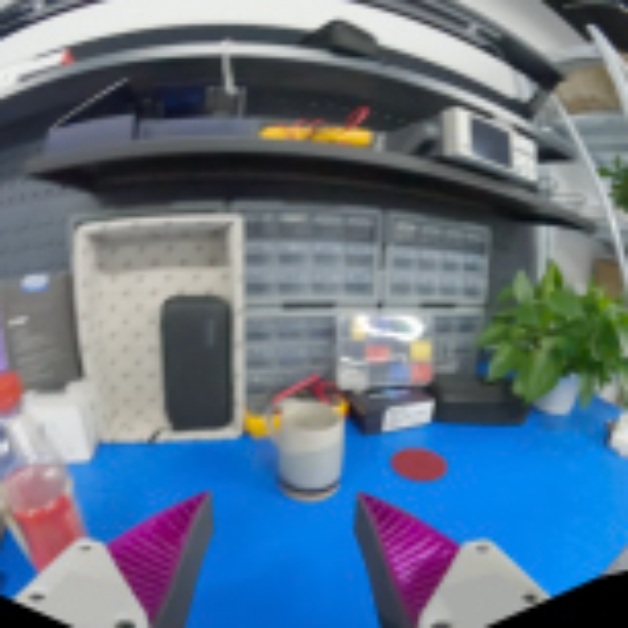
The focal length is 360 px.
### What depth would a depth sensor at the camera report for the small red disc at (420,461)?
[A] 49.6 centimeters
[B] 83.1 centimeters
[A]

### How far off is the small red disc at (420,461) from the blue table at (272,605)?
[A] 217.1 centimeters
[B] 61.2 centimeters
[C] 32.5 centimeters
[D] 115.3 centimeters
[C]

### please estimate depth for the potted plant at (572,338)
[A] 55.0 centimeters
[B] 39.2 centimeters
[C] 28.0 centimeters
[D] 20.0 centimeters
[A]

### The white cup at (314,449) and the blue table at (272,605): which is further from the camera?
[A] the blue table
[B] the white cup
[B]

